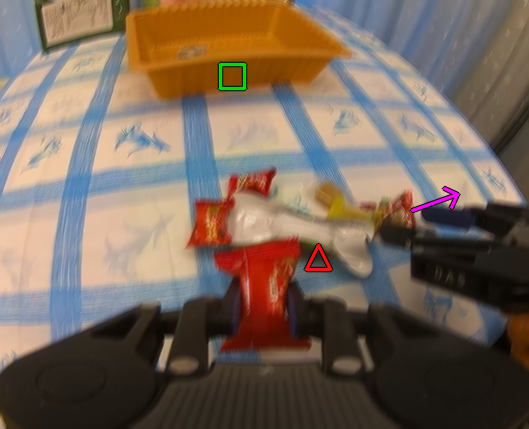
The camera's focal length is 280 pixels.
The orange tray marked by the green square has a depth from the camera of 29.6 cm.
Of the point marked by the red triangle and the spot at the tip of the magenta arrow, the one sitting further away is the spot at the tip of the magenta arrow.
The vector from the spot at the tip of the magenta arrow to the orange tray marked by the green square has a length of 30.5 cm.
